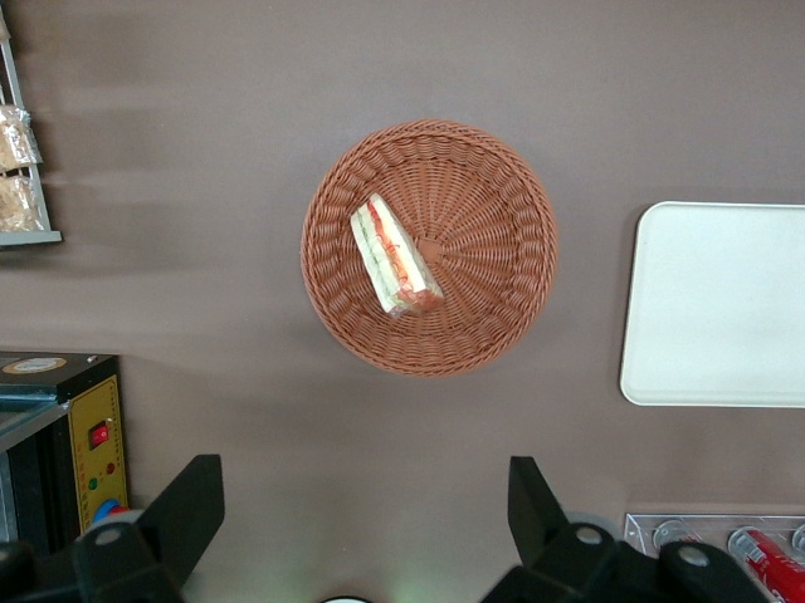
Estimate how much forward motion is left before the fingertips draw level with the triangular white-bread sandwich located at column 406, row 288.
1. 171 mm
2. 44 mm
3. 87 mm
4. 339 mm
4.
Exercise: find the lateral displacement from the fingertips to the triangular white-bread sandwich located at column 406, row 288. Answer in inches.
0.6 in right.
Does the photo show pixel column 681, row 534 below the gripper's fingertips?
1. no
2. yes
2.
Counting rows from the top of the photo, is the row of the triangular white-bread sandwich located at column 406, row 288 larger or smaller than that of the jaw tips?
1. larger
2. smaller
2.
